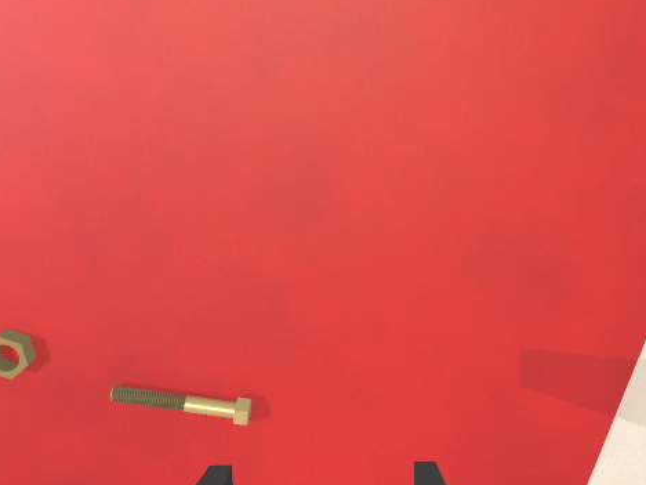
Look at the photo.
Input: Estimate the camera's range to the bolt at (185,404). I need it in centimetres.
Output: I'd say 20.1 centimetres.
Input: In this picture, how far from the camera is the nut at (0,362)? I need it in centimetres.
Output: Looks like 20.3 centimetres.
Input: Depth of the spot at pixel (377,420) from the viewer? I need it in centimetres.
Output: About 20.6 centimetres from the camera.
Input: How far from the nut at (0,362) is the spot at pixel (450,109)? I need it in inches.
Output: Estimated: 4.8 inches.
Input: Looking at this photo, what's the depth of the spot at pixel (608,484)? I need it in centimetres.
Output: About 20.9 centimetres from the camera.
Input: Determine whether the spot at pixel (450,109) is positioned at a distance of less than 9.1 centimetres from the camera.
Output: no
